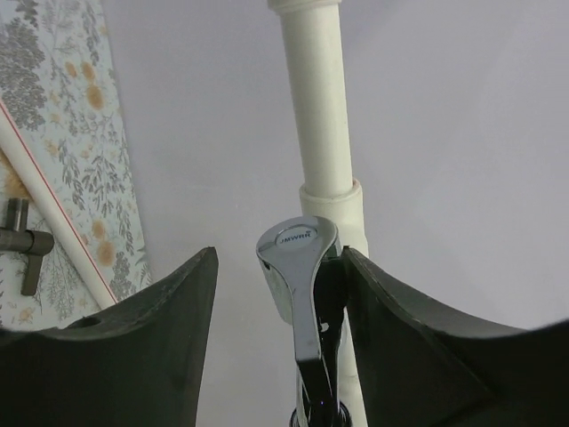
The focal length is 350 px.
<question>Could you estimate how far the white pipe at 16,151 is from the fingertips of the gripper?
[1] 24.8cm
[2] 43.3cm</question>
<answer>2</answer>
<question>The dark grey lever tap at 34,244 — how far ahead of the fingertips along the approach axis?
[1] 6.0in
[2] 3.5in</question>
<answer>1</answer>
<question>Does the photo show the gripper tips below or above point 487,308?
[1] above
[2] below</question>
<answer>1</answer>
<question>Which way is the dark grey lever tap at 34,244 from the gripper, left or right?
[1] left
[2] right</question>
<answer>1</answer>
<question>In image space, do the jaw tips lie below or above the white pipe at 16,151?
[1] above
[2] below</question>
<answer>2</answer>
